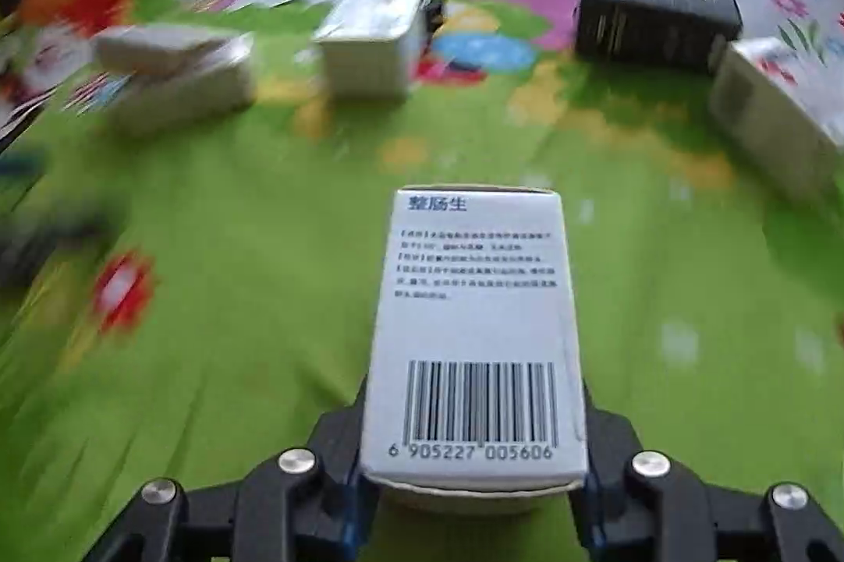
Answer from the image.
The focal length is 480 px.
Query: Does the white barcode box at (475,340) fit in 0.9 in of space side to side?
A) Yes
B) No
Result: B
Query: Do you think the black box at (656,23) or the white barcode box at (475,340) is closer to the camera?
A) the black box
B) the white barcode box
Result: B
Query: For the log: distance between the black box at (656,23) and the white carton at (367,55)?
A) 1 in
B) 3 in
C) 5 in
Result: C
